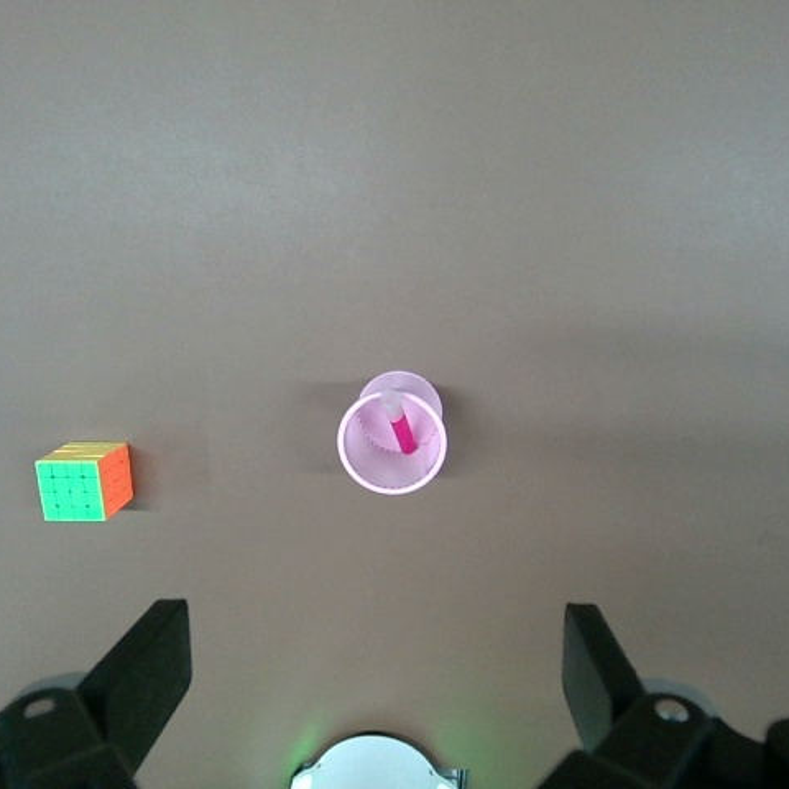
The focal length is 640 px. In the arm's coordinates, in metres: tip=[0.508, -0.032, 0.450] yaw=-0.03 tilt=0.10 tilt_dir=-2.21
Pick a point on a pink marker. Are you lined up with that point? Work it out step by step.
Pink marker: pixel (388, 398)
Where the gripper would land: (429, 404)
Gap right in the image ≈ -0.031 m
Gap up in the image ≈ 0.007 m
Image right, in the arm's axes = (cos(yaw), sin(yaw)) = (cos(-0.03), sin(-0.03)) = (1.000, -0.030)
Image up, in the arm's axes = (-sin(yaw), cos(yaw)) = (0.030, 1.000)
Move = gap right × image right + gap up × image up = -0.031 × (1.000, -0.030) + 0.007 × (0.030, 1.000) = (-0.031, 0.008) m
Target = tip + move = (0.508, -0.032) + (-0.031, 0.008) = (0.477, -0.024) m
Distance to move = √((-0.031)² + 0.008²) = 0.032 m
Lined up (within 0.02 m)? 0.032 ≥ 0.02, so no
